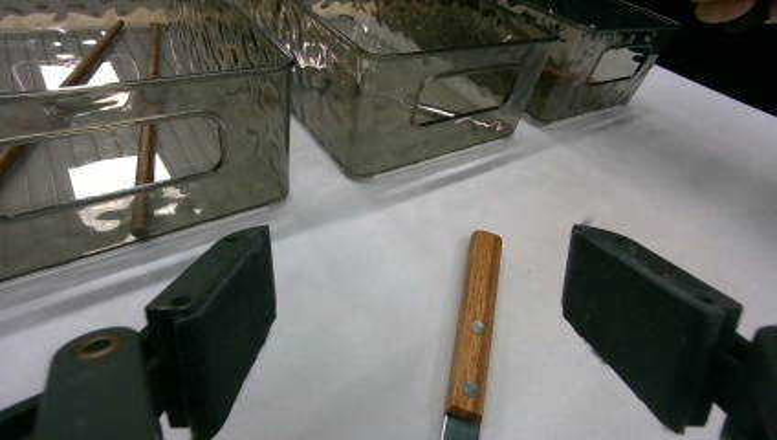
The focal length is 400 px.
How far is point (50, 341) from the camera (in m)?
0.14
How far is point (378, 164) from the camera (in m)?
0.24
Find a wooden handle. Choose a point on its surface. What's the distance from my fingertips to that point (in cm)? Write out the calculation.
Where the fingertips would meet: at (422, 246), depth: about 11.4 cm
Wooden handle: at (464, 400), depth: about 14.4 cm
Ahead = object depth - fingertip depth = 14.4 - 11.4 = 3.0 cm
Right of the fingertips: about 1.8 cm
Down from the fingertips: about 5.8 cm
Straight-line distance = sqrt(ahead^2 + right^2 + down^2) = sqrt(3.0^2 + 1.8^2 + 5.8^2) = 6.8 cm
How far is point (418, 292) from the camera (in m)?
0.19
